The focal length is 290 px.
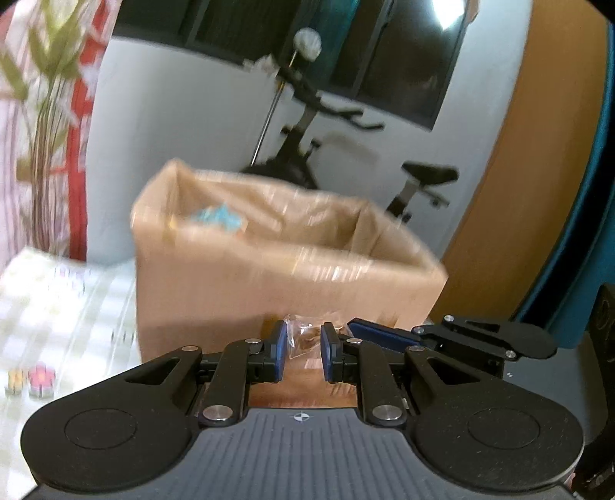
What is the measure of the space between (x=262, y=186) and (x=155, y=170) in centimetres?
97.3

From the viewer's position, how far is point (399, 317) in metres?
0.281

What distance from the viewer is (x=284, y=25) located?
4.368ft

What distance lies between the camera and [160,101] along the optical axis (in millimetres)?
930

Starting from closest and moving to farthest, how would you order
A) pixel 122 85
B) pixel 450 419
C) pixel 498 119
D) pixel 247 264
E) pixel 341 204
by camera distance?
pixel 450 419, pixel 247 264, pixel 341 204, pixel 122 85, pixel 498 119

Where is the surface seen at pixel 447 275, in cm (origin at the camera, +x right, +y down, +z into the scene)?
(43.4, 4.4, 77.8)

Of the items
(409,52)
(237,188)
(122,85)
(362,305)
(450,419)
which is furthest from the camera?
(409,52)

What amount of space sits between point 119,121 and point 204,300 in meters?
1.019

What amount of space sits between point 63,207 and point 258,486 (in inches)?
29.86

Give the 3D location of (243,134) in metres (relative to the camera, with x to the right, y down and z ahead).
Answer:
(-0.321, -0.691, 1.454)

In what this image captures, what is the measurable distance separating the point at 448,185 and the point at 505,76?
67.4 centimetres

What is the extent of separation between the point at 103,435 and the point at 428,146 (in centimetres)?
144.2

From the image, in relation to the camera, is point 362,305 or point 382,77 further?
point 382,77

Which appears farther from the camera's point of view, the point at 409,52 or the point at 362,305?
the point at 409,52

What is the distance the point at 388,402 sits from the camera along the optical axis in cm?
6.3

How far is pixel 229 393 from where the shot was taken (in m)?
0.068

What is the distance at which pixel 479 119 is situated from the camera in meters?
1.042

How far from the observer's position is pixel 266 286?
0.211 m

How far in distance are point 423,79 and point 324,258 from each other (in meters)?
1.470

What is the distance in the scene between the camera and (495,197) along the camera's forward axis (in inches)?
26.21

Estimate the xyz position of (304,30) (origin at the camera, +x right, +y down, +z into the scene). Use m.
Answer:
(0.014, -1.356, 1.300)

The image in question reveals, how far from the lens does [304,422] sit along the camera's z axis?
0.058m
